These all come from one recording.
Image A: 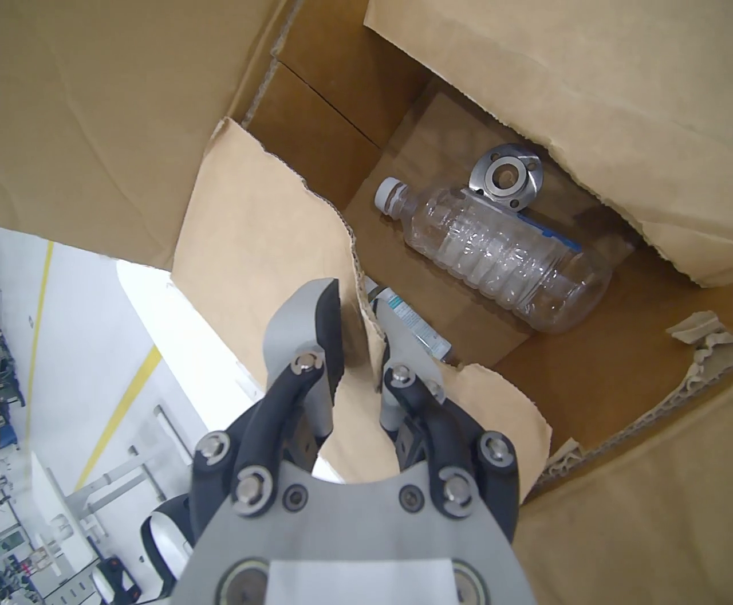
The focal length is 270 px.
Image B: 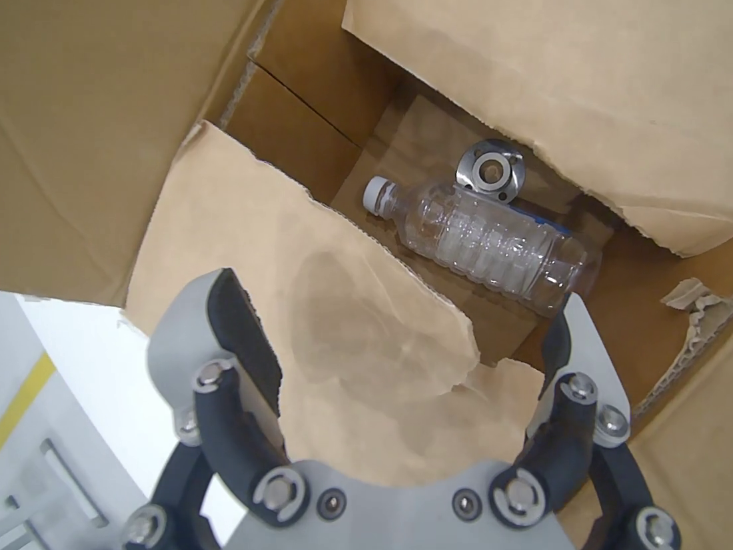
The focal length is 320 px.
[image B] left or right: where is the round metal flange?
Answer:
right
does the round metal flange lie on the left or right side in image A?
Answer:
right
